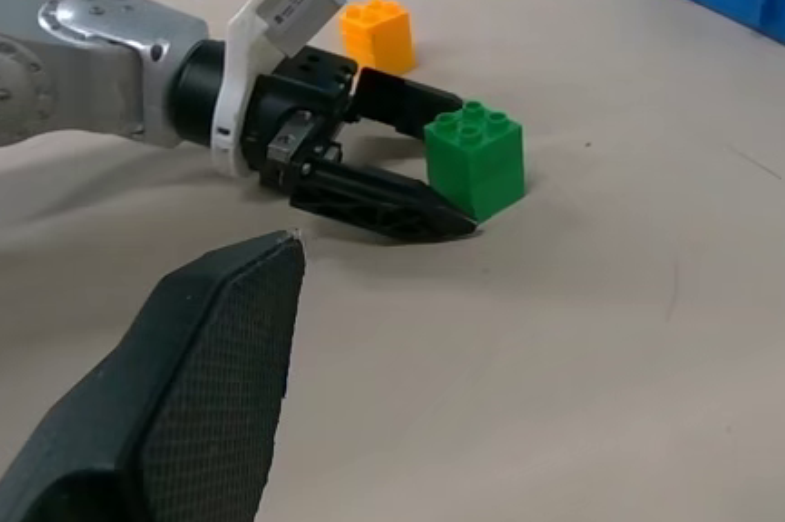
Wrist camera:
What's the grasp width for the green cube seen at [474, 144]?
4.0 centimetres or so.
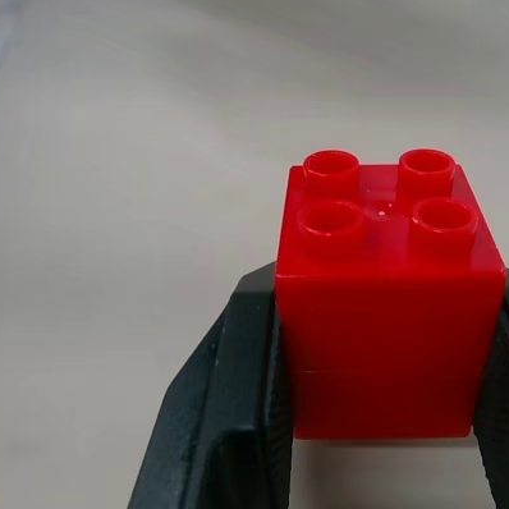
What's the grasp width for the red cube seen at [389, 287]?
3.0 centimetres or so.
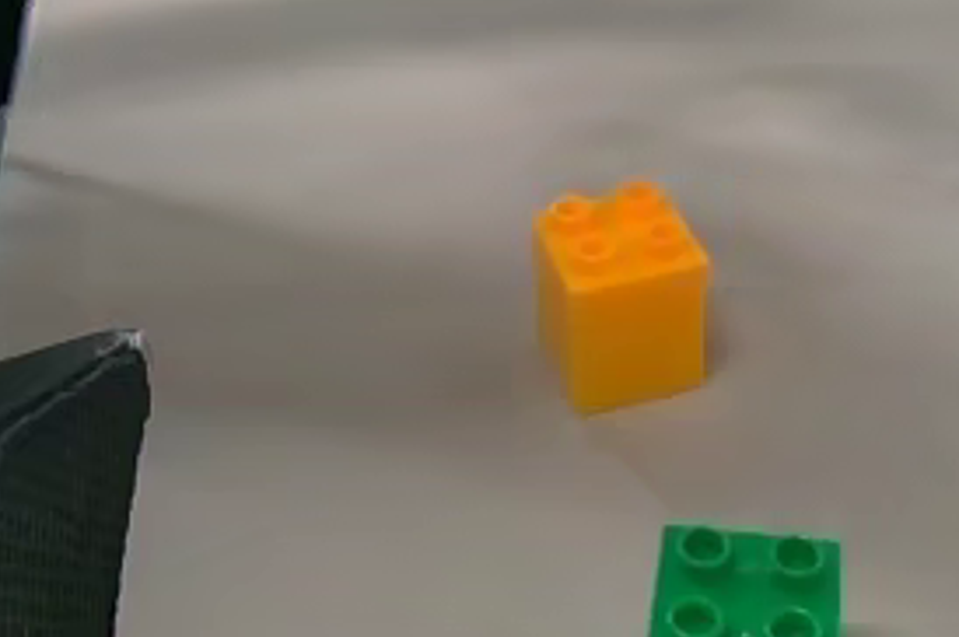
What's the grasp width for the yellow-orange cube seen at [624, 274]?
3.8 centimetres or so.
